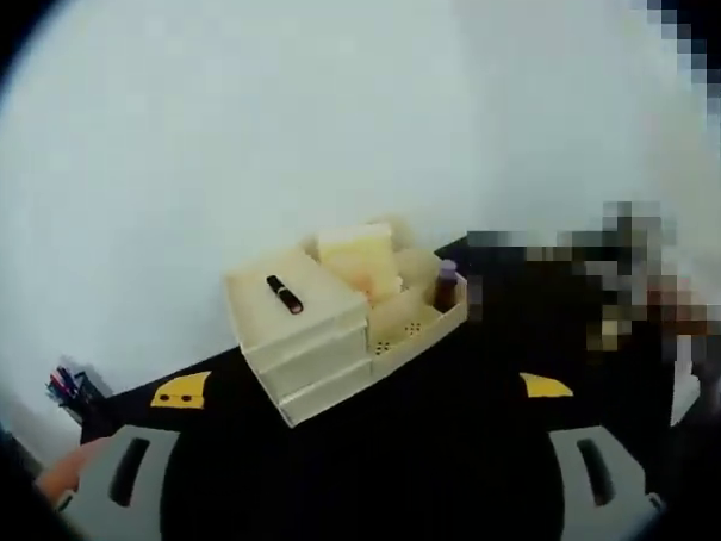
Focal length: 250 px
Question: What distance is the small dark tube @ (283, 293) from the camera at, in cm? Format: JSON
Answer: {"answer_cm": 29.9}

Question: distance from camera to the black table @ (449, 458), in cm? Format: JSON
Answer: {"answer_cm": 21.0}

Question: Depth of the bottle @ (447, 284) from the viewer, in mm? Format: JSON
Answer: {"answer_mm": 379}

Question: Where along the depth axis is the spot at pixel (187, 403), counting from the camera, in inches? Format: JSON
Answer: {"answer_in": 2.8}

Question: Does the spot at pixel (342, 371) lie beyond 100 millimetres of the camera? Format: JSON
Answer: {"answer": true}

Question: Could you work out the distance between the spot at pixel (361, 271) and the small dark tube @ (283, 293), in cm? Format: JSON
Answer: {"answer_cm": 13.8}

